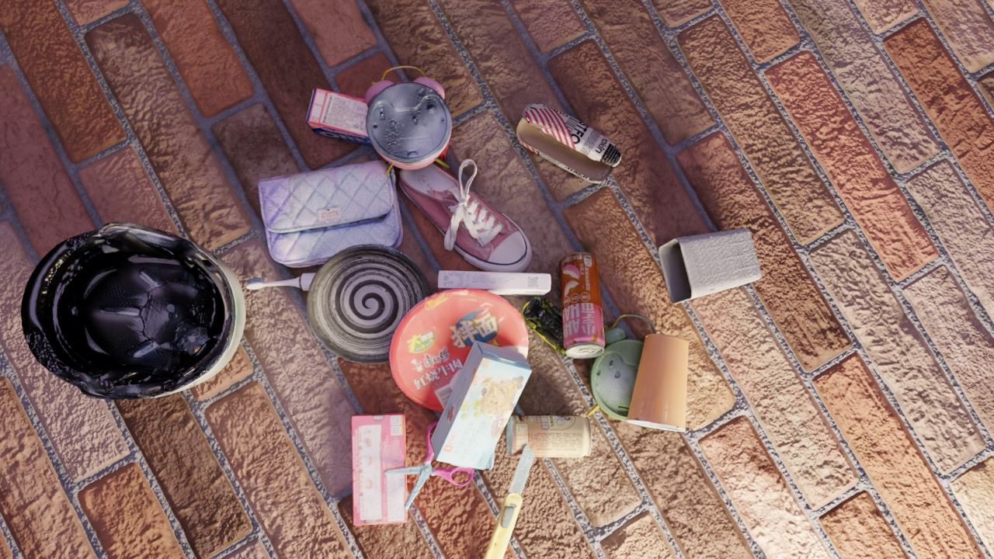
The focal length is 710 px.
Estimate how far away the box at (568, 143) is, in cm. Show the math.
Opposite edges: (523, 111), (618, 164)
Physical size: about 16.6 cm
Apparent size = sqrt((618 - 523)^2 + (164 - 111)^2) = 109 px
Depth = focal length * physical size / apparent size = 710 * 16.6 / 109 = 108.1 cm
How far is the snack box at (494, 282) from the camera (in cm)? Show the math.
Opposite edges: (437, 281), (551, 285)
Physical size: about 16.4 cm
Apparent size = sqrt((551 - 437)^2 + (285 - 281)^2) = 114 px
Depth = focal length * physical size / apparent size = 710 * 16.4 / 114 = 102.1 cm
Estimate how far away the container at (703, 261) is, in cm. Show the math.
Opposite edges: (662, 273), (755, 249)
Physical size: about 14.1 cm
Apparent size = sqrt((755 - 662)^2 + (273 - 249)^2) = 96 px
Depth = focal length * physical size / apparent size = 710 * 14.1 / 96 = 104.3 cm
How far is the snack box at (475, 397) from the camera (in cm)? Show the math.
Opposite edges: (504, 347), (453, 465)
Physical size: about 17.6 cm
Apparent size = sqrt((504 - 453)^2 + (465 - 347)^2) = 129 px
Depth = focal length * physical size / apparent size = 710 * 17.6 / 129 = 96.9 cm
